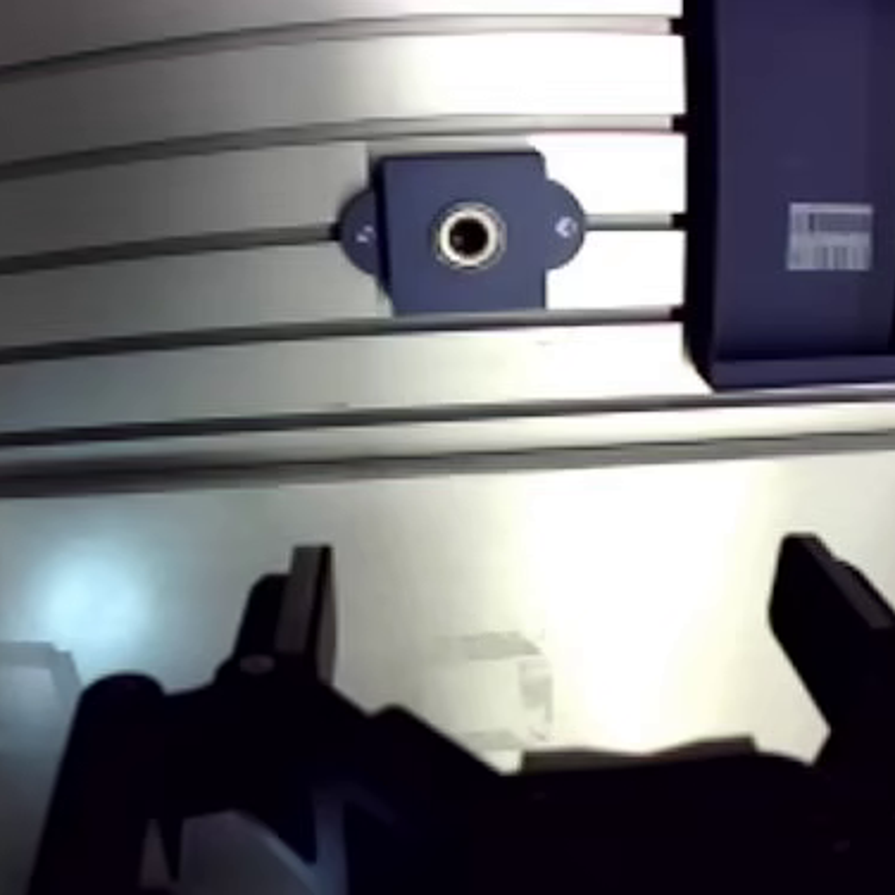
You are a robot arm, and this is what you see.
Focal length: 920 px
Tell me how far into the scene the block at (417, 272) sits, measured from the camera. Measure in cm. 42.3 cm
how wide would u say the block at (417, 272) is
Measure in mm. 76 mm
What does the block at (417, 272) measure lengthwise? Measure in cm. 11.7 cm
